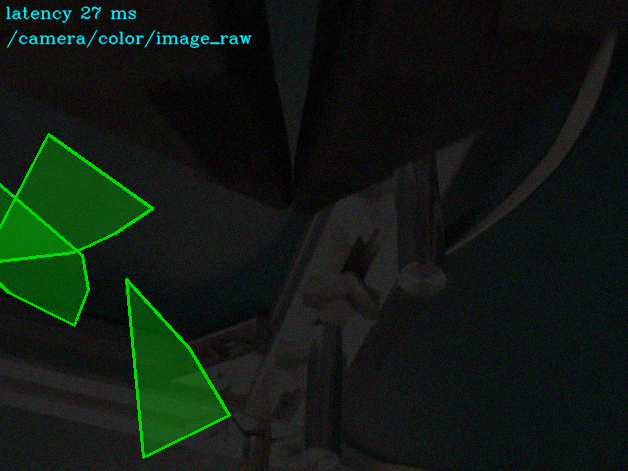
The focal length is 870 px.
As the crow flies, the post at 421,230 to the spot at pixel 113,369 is 161 millimeters.
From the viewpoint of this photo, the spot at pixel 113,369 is 325 millimeters away.
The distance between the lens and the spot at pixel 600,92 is 256 millimeters.
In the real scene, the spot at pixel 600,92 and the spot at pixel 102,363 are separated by 201 millimeters, point to point.
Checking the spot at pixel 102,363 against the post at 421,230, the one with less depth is the post at 421,230.
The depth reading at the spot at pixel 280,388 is 316 millimeters.
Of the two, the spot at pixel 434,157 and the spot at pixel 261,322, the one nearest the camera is the spot at pixel 434,157.
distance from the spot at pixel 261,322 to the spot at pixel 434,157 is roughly 115 millimeters
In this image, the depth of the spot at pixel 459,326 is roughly 328 millimeters.
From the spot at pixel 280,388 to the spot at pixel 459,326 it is 72 millimeters.
